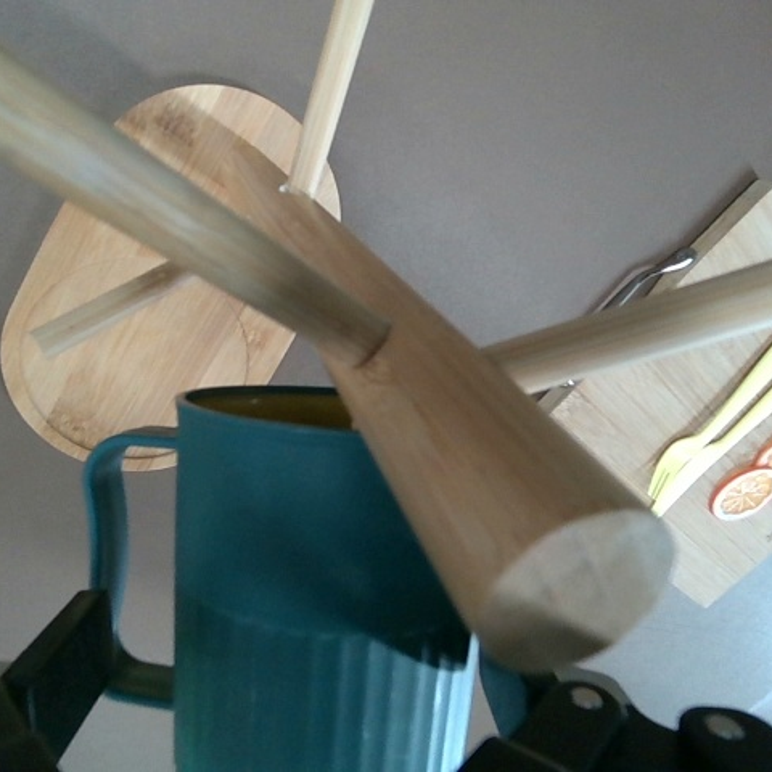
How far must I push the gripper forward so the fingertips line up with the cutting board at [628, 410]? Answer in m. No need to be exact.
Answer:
0.28 m
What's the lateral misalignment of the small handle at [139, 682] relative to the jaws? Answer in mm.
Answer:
41 mm to the left
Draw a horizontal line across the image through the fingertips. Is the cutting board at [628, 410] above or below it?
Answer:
above
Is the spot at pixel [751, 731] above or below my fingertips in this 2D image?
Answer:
below
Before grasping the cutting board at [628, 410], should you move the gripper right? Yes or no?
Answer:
yes
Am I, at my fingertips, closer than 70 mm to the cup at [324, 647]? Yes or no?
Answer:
yes
